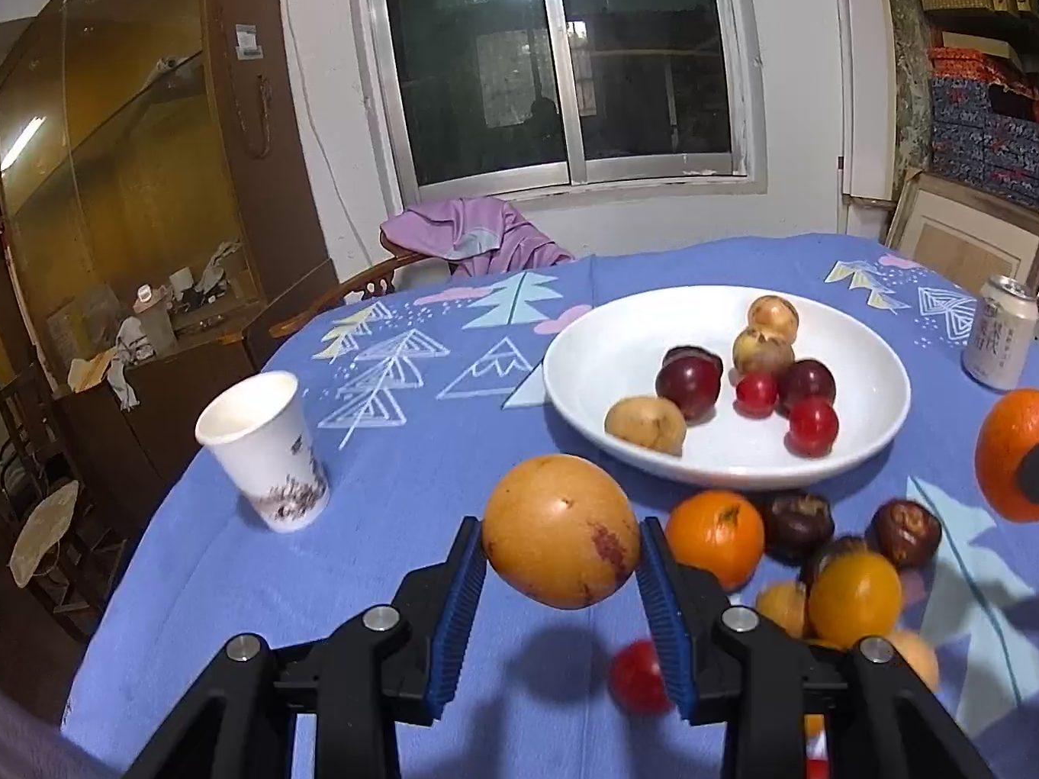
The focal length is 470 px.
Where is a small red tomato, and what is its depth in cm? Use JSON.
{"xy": [635, 681], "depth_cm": 14.8}
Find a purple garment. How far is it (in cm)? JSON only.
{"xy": [474, 234], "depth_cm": 103.5}
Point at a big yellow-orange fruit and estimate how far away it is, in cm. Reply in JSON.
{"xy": [559, 526], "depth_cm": 10.3}
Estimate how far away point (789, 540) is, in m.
0.195
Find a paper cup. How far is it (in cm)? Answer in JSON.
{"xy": [284, 468], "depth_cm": 24.0}
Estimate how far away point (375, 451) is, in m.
0.322
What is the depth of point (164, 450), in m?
0.980
